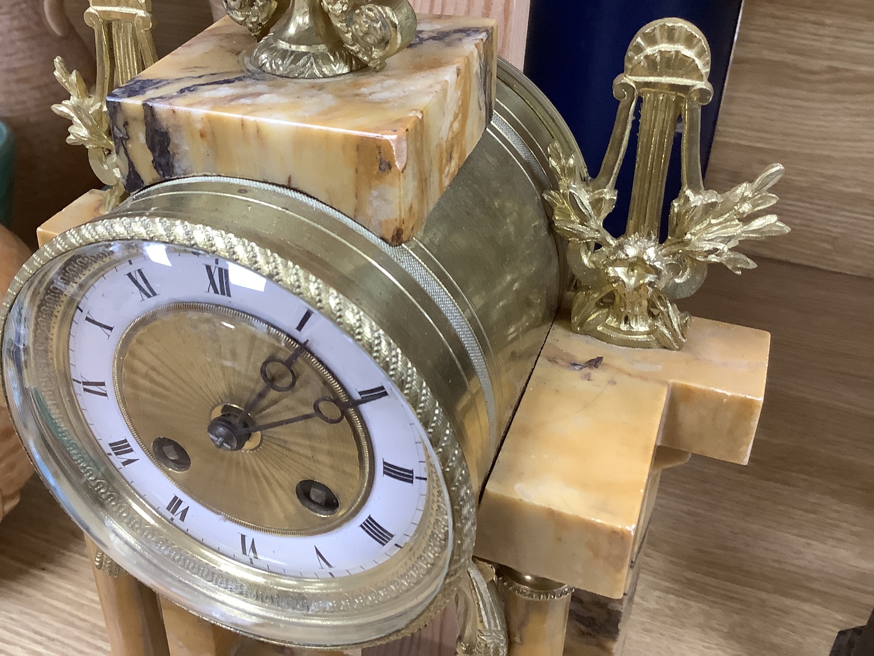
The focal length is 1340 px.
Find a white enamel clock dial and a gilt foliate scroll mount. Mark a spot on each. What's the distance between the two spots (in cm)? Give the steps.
White enamel clock dial: pixel (232, 432), depth ~ 29.9 cm
Gilt foliate scroll mount: pixel (695, 212), depth ~ 32.1 cm
Gap in the image plane ~ 12.0 cm
Depth gap = 32.1 - 29.9 = 2.2 cm
Straight-line distance = sqrt(gap in the image plane**2 + depth gap**2) = sqrt(12.0**2 + 2.2**2) = 12.2 cm
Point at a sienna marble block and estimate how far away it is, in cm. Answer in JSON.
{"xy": [315, 120], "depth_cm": 28.3}
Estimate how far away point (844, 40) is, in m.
0.48
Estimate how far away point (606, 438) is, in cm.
31.1
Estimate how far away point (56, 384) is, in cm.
31.9
